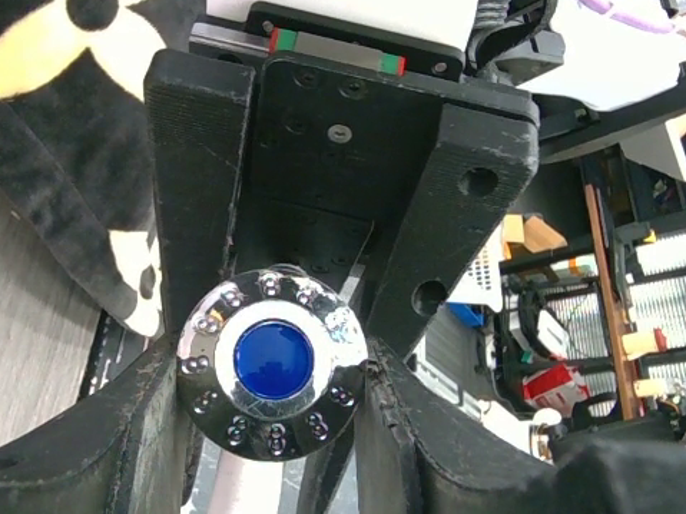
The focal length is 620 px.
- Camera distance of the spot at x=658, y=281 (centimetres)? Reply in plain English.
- Looking through the camera, the spot at x=658, y=281 is about 375.3 centimetres away.
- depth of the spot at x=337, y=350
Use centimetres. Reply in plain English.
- The spot at x=337, y=350 lies at roughly 12.5 centimetres from the camera.
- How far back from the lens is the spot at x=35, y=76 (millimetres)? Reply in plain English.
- The z-distance from the camera to the spot at x=35, y=76 is 364 millimetres.
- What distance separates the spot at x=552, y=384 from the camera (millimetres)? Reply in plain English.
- From the lens, the spot at x=552, y=384 is about 3517 millimetres away.
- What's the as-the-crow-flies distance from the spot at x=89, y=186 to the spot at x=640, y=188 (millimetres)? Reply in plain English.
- A string stretched from the spot at x=89, y=186 to the spot at x=640, y=188 would measure 4369 millimetres.
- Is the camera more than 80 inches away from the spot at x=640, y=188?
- Yep
